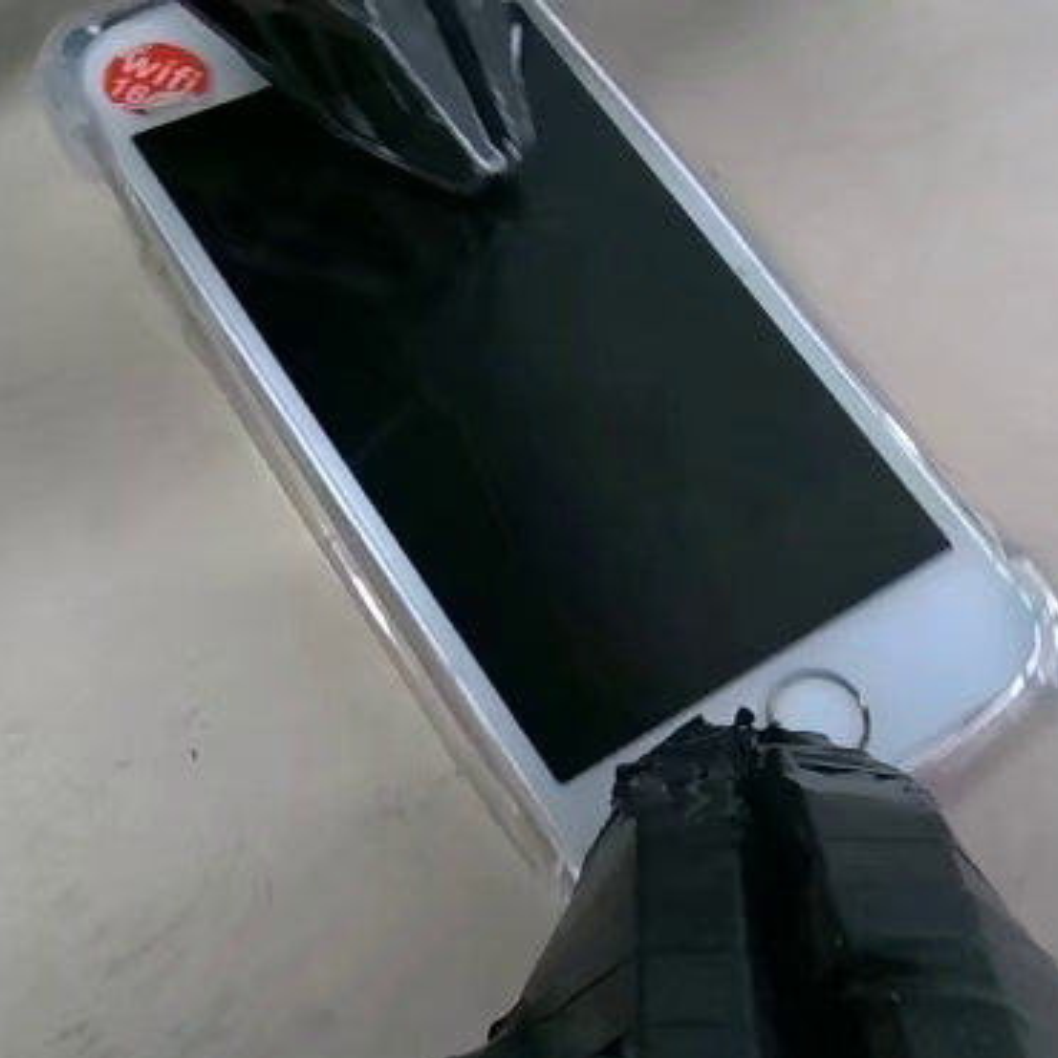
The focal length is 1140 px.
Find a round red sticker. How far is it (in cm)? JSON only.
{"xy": [159, 73], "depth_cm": 13.3}
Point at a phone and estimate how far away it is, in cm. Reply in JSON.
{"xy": [617, 503], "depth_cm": 11.6}
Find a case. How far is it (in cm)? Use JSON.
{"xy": [477, 752], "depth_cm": 11.1}
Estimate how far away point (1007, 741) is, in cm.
11.8
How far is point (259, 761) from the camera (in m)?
0.12
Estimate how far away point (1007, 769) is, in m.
0.12
